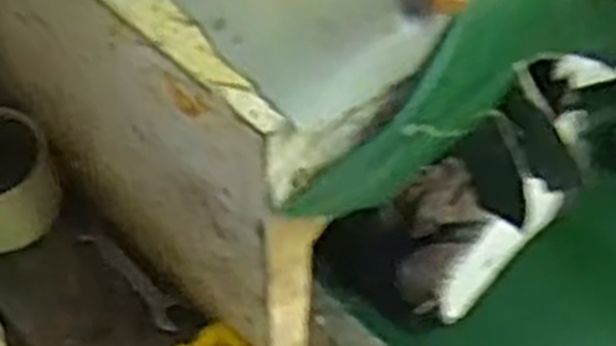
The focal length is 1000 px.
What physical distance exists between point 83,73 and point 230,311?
22.5 cm

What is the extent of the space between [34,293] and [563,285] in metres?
0.51

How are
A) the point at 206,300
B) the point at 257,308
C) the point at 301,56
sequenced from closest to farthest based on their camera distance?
the point at 301,56 < the point at 257,308 < the point at 206,300

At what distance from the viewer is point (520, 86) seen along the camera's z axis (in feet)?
2.47

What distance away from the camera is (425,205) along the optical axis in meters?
0.94

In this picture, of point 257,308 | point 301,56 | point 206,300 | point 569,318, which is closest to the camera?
point 301,56

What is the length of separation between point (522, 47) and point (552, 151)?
0.309 feet

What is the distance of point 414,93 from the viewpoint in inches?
25.93

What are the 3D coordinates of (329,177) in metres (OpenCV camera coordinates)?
(0.014, 0.003, 0.652)

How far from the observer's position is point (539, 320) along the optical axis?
0.98 meters

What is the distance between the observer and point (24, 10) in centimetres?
75.5

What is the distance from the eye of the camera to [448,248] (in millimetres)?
902

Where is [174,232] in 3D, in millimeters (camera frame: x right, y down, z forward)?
(-106, 47, 787)

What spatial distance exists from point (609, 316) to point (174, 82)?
0.56 m

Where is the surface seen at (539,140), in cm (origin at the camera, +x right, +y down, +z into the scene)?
(17.7, -2.5, 77.5)

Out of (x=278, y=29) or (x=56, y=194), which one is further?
(x=56, y=194)

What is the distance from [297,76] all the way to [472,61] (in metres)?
0.14

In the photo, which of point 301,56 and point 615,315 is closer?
point 301,56

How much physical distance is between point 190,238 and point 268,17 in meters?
0.21

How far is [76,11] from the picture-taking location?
68.3 cm

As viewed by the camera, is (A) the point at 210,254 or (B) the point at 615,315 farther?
(B) the point at 615,315

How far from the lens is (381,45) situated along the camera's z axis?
2.051 feet

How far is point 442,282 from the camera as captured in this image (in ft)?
2.95
